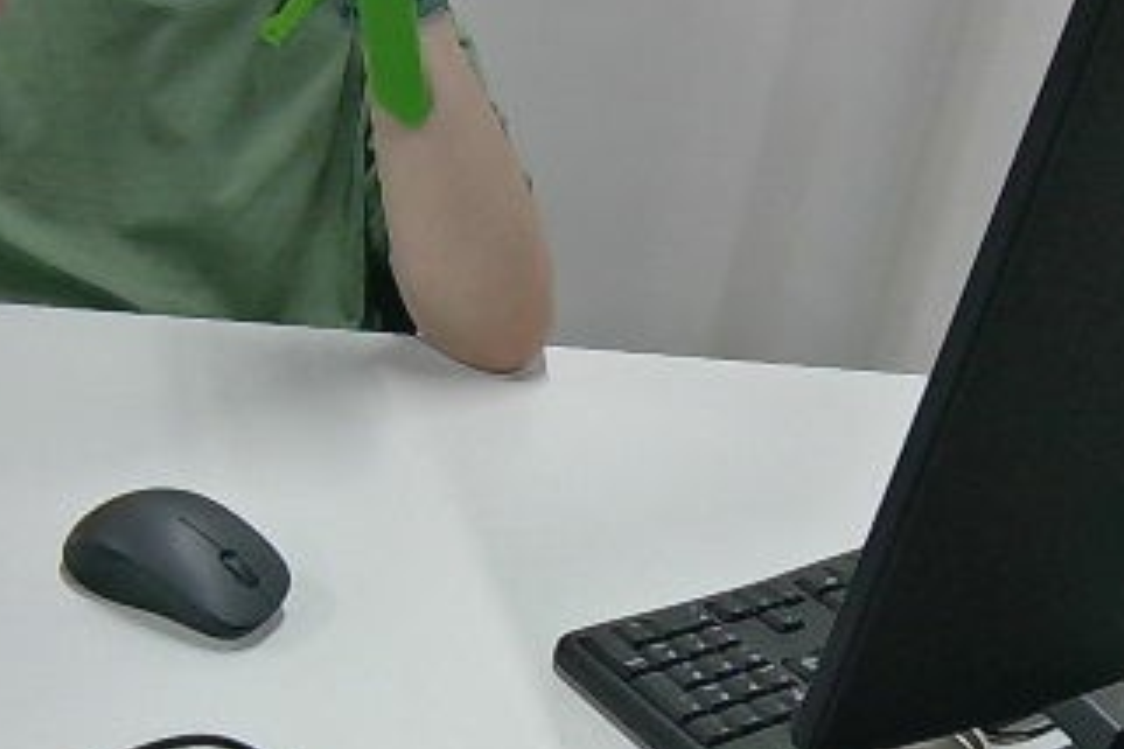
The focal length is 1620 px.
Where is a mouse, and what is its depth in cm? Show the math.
Position in the image: (176, 558)
Opposite edges: (81, 520), (284, 595)
Apparent span = √((284 − 81)² + (595 − 520)²) = 216 px
Real span ≈ 9.9 cm
Depth = focal length × real span ÷ apparent span = 1620 × 9.9 ÷ 216 = 74.2 cm
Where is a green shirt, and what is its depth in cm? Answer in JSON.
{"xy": [106, 148], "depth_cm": 101.2}
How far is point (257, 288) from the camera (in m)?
1.069
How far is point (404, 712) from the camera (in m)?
0.714
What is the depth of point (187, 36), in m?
1.006
